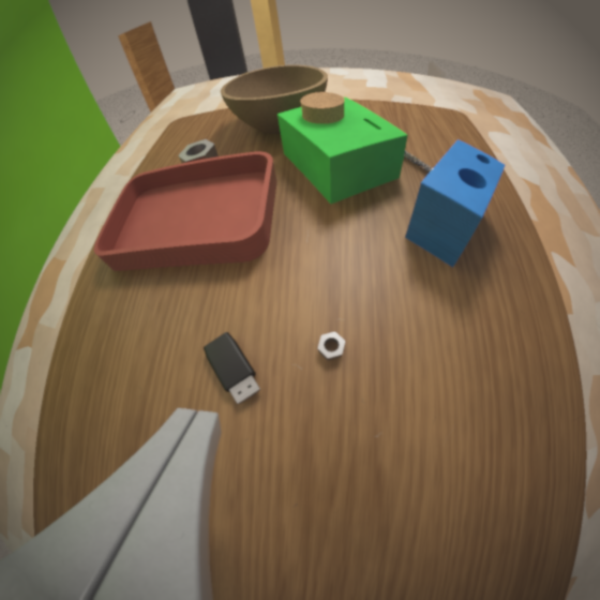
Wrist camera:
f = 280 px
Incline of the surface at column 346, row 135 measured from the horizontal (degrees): 0 deg
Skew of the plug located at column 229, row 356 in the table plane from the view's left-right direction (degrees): 55 deg
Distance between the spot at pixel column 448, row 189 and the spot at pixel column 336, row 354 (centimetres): 11 cm
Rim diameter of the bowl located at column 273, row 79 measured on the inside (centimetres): 10 cm
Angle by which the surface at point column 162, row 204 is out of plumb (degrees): 90 deg
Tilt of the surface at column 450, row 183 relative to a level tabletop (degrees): 0 deg
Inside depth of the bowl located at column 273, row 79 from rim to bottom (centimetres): 5 cm
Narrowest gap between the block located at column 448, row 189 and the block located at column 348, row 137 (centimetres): 3 cm
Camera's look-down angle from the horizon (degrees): 63 deg
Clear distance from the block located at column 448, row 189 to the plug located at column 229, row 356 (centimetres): 13 cm
